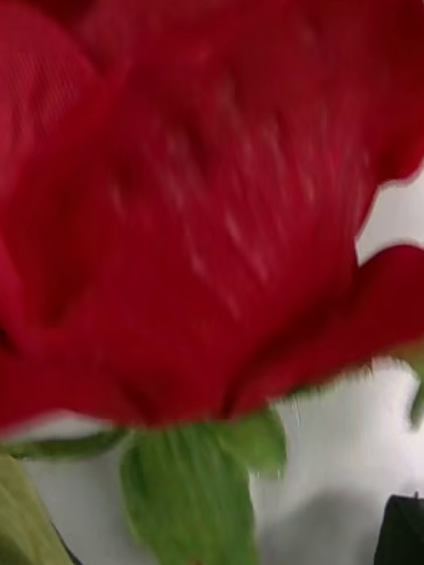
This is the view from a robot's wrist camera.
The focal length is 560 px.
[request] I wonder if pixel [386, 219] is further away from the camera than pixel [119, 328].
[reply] yes
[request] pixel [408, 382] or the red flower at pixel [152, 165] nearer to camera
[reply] red flower at pixel [152, 165]
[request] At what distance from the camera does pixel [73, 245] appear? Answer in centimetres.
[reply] 5.4
